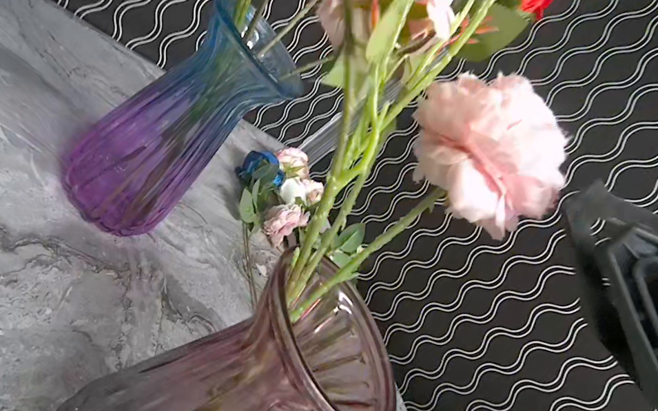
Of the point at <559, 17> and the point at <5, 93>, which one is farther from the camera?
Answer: The point at <559, 17>.
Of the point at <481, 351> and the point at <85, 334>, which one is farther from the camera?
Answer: The point at <481, 351>.
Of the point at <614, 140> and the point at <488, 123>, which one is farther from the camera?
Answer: The point at <614, 140>.
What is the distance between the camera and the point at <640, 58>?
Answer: Roughly 75.1 cm.
